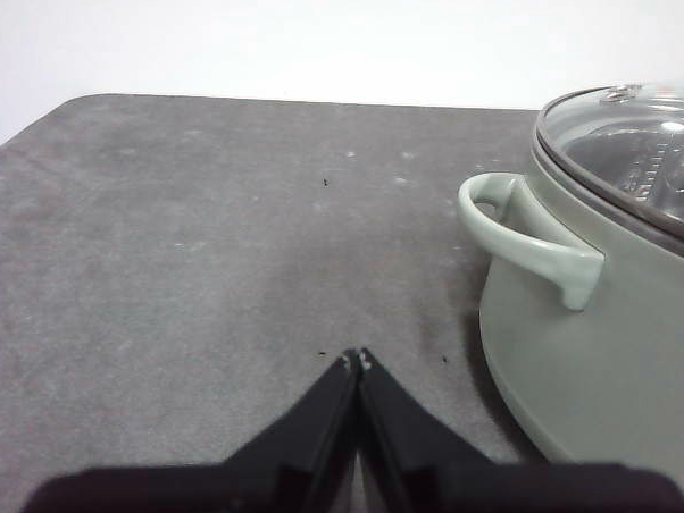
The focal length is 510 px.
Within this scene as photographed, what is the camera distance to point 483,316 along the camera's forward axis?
0.28 m

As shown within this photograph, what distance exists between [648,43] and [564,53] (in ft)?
0.40

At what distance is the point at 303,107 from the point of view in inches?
29.11

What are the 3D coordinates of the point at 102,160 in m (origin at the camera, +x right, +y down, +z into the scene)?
(-0.248, -0.100, 0.547)

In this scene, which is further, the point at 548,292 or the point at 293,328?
the point at 293,328

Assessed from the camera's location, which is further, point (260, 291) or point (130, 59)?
point (130, 59)

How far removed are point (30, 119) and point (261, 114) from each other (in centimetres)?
34.5

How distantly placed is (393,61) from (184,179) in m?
0.38

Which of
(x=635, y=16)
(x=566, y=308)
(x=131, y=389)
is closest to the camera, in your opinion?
(x=566, y=308)

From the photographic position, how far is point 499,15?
2.341ft

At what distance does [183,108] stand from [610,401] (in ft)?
2.16

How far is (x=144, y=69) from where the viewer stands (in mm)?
735

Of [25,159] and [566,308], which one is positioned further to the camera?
[25,159]

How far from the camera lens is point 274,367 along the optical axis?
301 mm

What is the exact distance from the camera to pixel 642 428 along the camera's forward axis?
0.591 feet

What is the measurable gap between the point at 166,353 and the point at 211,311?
0.04m

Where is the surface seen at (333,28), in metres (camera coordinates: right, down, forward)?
(-0.011, -0.314, 0.717)

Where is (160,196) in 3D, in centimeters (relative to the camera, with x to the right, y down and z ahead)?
(-16.6, -5.5, 48.1)

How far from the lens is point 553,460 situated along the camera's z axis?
0.730 feet

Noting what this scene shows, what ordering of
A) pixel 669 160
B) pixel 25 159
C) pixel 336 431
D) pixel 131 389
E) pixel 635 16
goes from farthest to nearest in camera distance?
pixel 635 16
pixel 25 159
pixel 669 160
pixel 131 389
pixel 336 431

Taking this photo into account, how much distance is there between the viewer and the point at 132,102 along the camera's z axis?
72.6 centimetres

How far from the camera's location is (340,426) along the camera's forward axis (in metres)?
0.10

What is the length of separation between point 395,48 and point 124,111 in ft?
1.24
